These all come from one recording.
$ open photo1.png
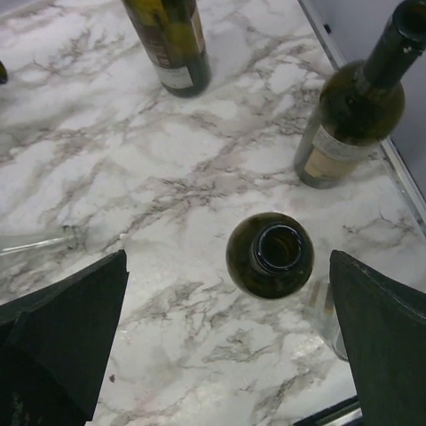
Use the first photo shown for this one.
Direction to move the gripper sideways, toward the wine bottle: right.
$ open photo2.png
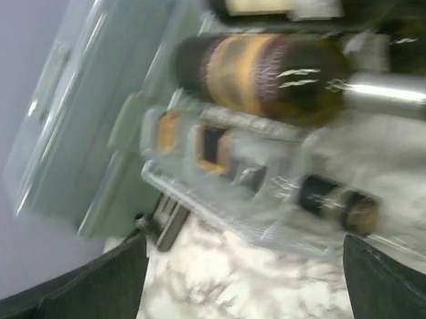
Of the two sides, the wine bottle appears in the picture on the right.
